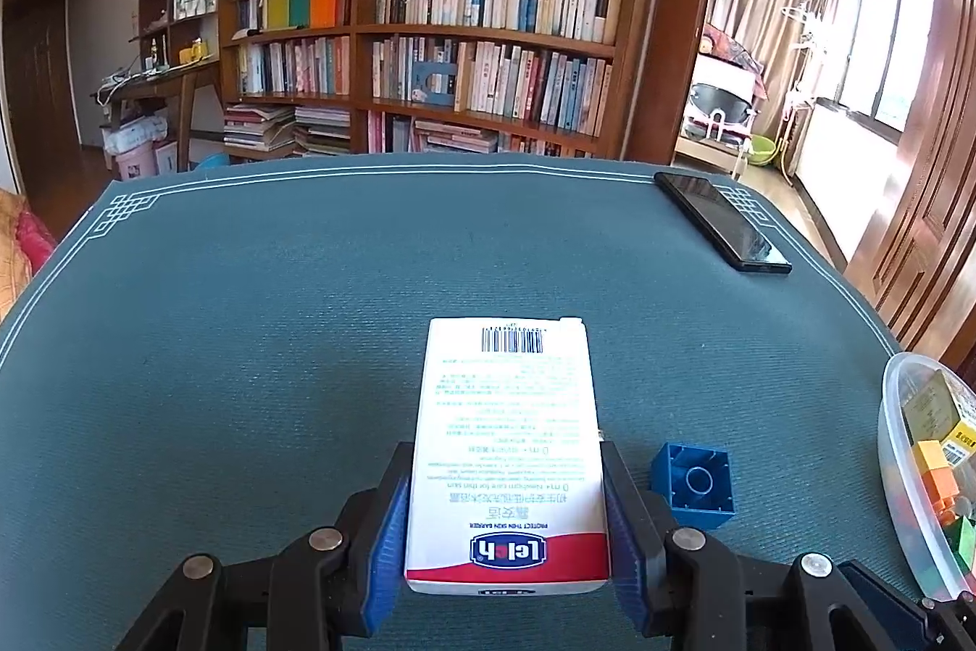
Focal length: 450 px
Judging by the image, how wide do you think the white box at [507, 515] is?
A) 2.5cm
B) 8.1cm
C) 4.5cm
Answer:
C)
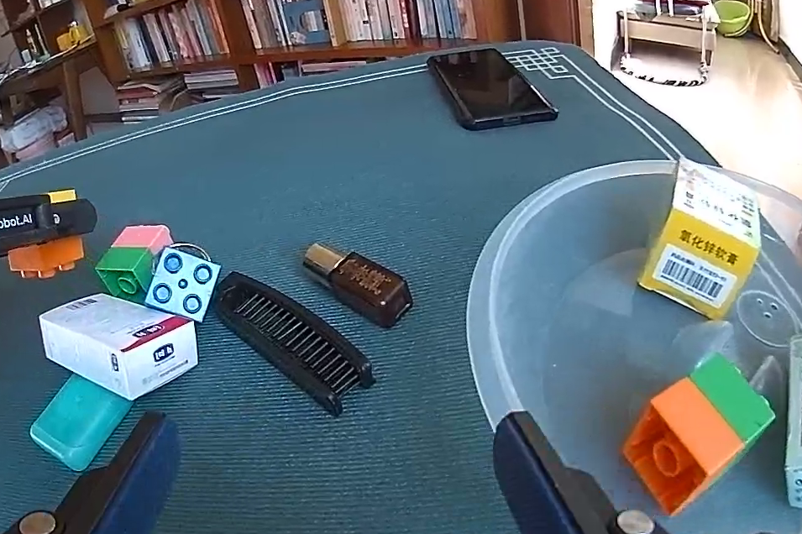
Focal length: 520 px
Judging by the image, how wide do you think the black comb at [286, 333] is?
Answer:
2.9cm
